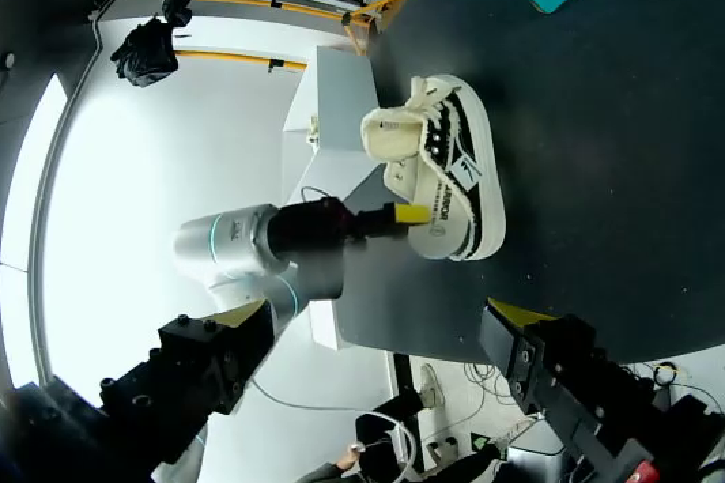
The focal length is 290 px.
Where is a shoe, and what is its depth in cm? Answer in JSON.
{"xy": [446, 173], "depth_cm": 29.7}
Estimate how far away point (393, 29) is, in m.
0.55
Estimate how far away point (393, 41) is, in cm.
55.0
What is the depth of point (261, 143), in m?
1.72
